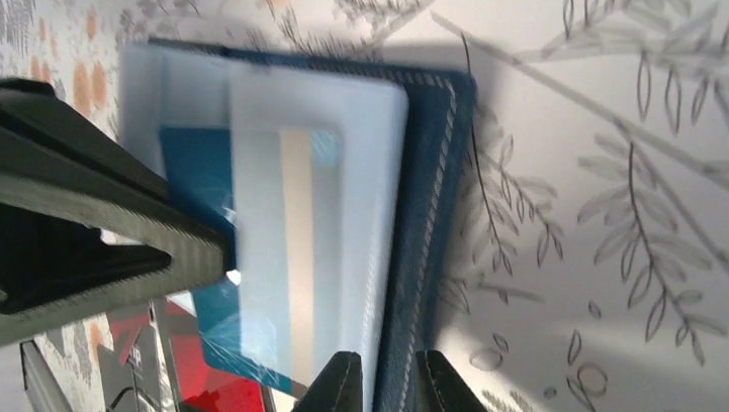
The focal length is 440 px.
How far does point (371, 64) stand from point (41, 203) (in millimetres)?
93

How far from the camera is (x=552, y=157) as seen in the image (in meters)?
0.084

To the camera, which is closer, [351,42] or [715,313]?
[715,313]

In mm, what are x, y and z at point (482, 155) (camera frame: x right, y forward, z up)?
(26, 95, 11)

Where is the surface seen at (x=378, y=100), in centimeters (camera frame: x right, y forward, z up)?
(0.3, 9.7, 2.3)

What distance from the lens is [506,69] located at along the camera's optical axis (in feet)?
0.292

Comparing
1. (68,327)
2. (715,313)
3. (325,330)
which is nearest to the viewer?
(715,313)

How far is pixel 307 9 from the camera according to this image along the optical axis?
133 mm

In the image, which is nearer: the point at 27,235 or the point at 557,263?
the point at 557,263

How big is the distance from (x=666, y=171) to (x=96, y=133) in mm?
154

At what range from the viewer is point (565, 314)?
0.084 meters

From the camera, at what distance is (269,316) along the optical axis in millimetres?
134

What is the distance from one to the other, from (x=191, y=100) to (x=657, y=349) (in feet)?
0.486

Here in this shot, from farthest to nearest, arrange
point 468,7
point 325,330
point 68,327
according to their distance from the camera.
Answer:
point 68,327 → point 325,330 → point 468,7

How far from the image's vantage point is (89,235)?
0.489 feet

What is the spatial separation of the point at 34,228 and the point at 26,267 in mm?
12

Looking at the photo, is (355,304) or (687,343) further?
(355,304)

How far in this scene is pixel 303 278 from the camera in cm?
12.2

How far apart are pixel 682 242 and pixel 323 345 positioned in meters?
0.089

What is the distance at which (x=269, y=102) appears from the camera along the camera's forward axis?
11.9cm

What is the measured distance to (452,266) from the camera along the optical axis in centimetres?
10.2

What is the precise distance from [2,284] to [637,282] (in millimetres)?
161

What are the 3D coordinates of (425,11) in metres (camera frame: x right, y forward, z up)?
(0.014, 0.102, 0.046)
